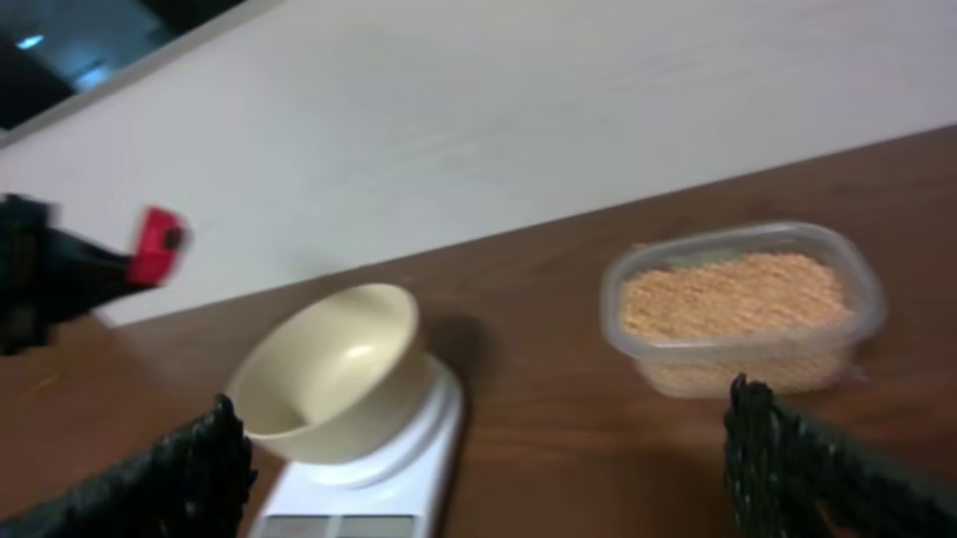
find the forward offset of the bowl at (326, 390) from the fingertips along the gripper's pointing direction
0.289 m
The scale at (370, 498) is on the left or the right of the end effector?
Left
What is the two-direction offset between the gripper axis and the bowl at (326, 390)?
0.139 m to the left, 0.221 m down
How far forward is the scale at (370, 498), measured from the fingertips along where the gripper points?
0.182 m
